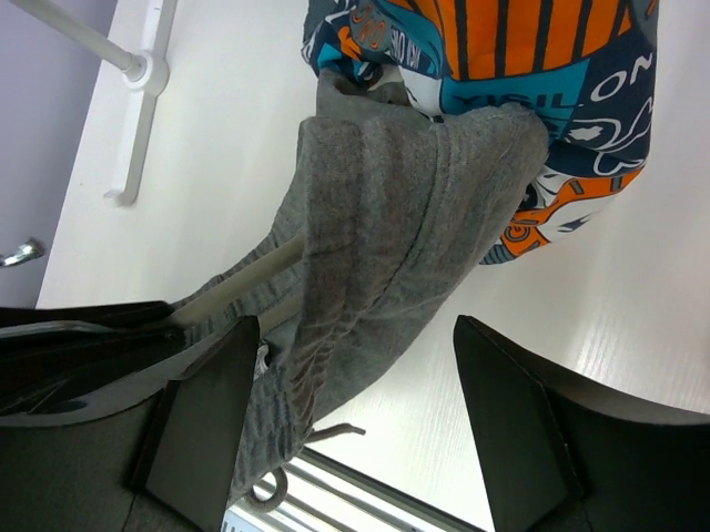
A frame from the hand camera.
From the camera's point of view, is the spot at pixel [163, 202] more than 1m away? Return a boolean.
false

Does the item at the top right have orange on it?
Yes, it does

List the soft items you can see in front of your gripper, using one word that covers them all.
Fabrics

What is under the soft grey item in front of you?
A white surface

